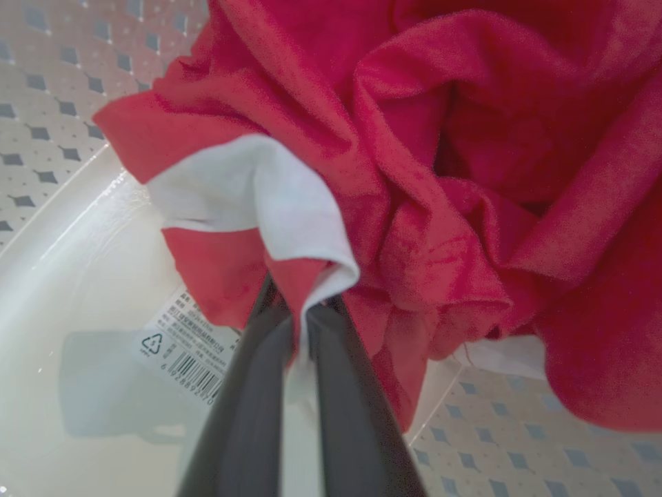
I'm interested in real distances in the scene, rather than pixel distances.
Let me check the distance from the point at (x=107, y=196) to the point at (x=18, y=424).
approx 10.9 centimeters
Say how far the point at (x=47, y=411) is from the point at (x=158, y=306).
That's roughly 6.7 centimeters.
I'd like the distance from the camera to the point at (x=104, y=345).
Its depth is about 14.2 centimeters.
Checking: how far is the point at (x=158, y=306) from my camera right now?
Close to 14.7 centimeters.
